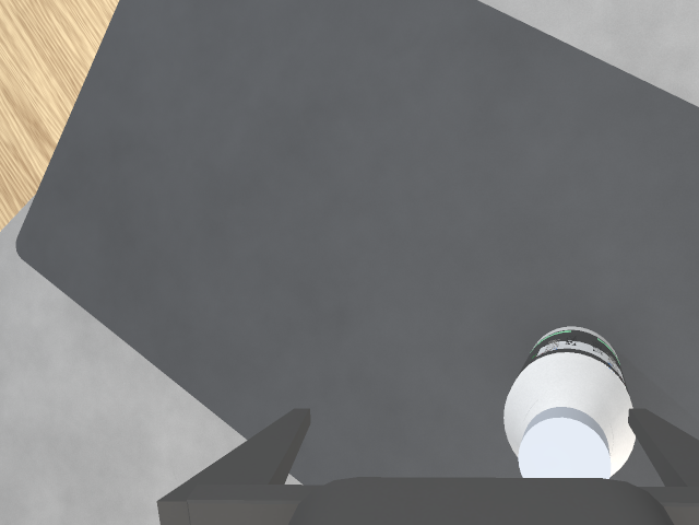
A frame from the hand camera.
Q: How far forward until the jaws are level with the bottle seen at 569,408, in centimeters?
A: Around 2.9 centimeters to go.
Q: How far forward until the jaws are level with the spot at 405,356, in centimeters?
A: Around 17.8 centimeters to go.
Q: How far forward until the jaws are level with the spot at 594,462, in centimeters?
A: Around 1.3 centimeters to go.
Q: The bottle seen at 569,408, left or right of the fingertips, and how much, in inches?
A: 1.5 inches right or so.
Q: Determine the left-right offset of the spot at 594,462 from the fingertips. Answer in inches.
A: 1.7 inches right, roughly.
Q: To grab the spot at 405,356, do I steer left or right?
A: The spot at 405,356? left.
